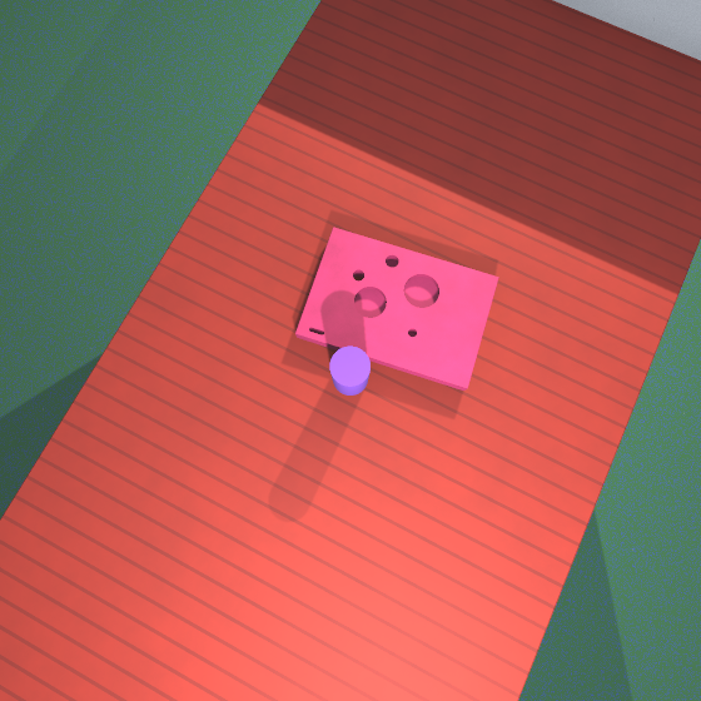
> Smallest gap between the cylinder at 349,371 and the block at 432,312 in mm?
Approx. 6 millimeters.
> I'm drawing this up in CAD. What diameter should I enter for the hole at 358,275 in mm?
Approx. 14 millimeters.
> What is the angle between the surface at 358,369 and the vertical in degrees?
Approx. 90°.
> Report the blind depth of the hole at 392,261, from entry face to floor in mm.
Approx. 13 millimeters.
